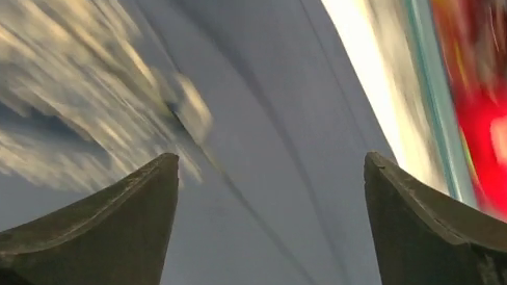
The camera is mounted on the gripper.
Say the depth of the garment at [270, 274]. 32.9 centimeters
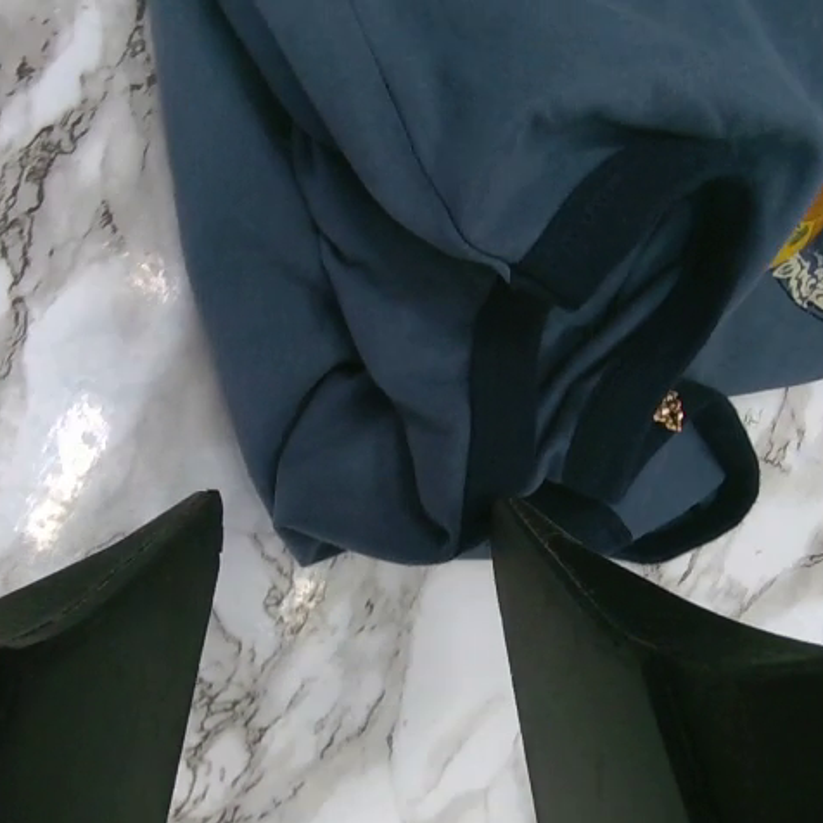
Say the depth of the garment at [484, 225]. 12.6 centimeters
